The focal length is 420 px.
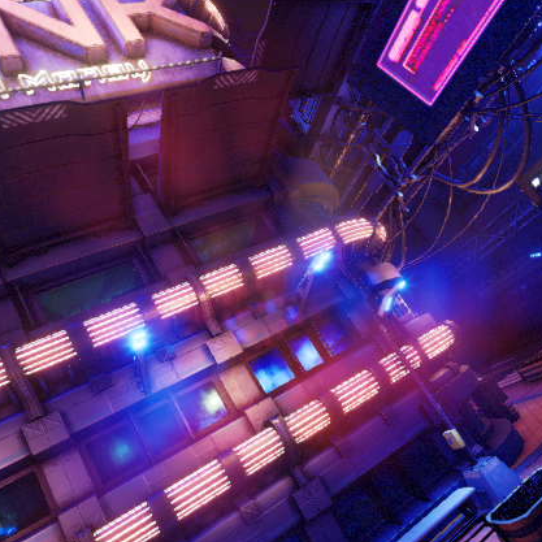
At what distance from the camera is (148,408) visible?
1098 cm

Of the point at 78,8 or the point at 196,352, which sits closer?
the point at 196,352

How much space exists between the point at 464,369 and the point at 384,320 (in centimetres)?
380

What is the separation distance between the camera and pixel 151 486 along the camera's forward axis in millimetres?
9526

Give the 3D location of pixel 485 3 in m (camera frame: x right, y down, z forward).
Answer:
(6.42, -7.91, 13.81)

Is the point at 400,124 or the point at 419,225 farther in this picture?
the point at 419,225

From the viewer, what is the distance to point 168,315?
37.2 ft

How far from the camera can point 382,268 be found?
1545 cm

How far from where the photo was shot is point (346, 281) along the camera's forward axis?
1422cm

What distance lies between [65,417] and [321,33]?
608 inches

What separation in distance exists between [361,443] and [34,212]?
1104cm

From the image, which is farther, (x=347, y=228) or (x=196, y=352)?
(x=347, y=228)

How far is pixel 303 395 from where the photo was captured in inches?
465

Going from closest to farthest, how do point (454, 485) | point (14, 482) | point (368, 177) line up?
point (14, 482), point (454, 485), point (368, 177)

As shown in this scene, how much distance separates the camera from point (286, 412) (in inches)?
449

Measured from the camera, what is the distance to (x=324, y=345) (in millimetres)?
13681

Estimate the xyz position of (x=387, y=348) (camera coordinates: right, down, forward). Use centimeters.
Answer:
(374, 256, 1325)

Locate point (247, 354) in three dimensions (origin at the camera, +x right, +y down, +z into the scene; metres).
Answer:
(-0.72, 2.59, 12.43)

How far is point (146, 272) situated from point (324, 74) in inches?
441

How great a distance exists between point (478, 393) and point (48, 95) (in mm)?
19306

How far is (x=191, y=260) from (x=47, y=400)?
19.6 feet

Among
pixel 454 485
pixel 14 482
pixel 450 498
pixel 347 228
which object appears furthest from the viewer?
pixel 347 228

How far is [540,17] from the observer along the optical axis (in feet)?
46.1
